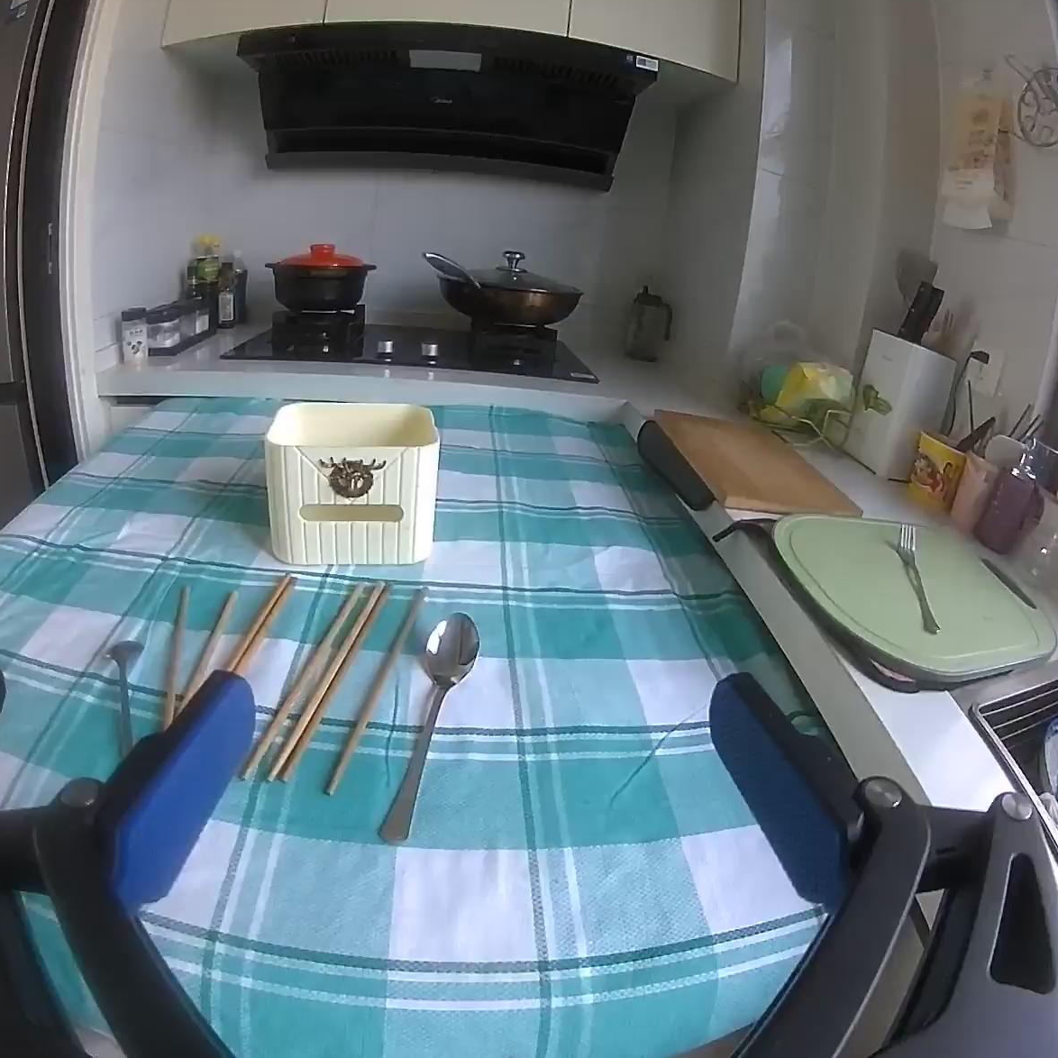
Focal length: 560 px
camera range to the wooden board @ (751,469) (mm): 653
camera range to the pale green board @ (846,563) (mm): 470
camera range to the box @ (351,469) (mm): 478
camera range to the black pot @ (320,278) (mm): 1052
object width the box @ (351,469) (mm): 155
